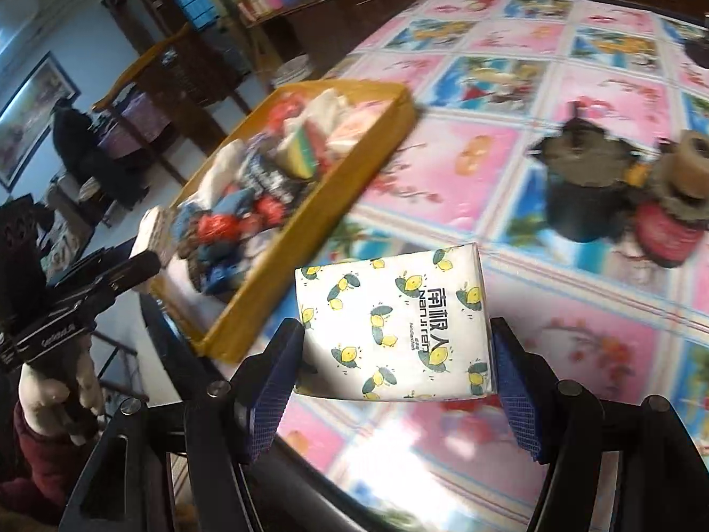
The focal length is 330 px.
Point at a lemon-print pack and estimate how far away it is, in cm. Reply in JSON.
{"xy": [393, 332], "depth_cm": 10.8}
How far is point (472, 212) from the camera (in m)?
0.252
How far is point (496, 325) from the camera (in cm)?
10.6
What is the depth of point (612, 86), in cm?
28.0
